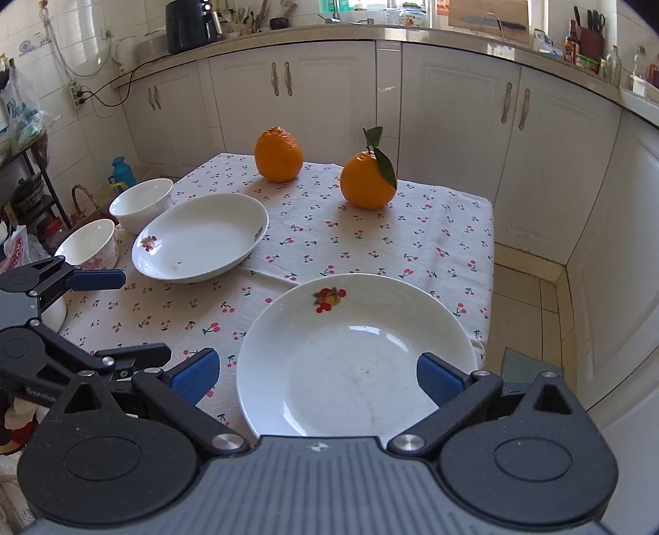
The spot at pixel (187, 109) lies at roughly 1262 millimeters from the camera.
Looking through the camera, the spot at pixel (296, 110) is about 1060 millimeters away.
In this image, the depth of the spot at pixel (119, 364) is roughly 151 millimeters.
The vector from the spot at pixel (296, 110) to the spot at pixel (450, 160) has a length of 612 millimeters.
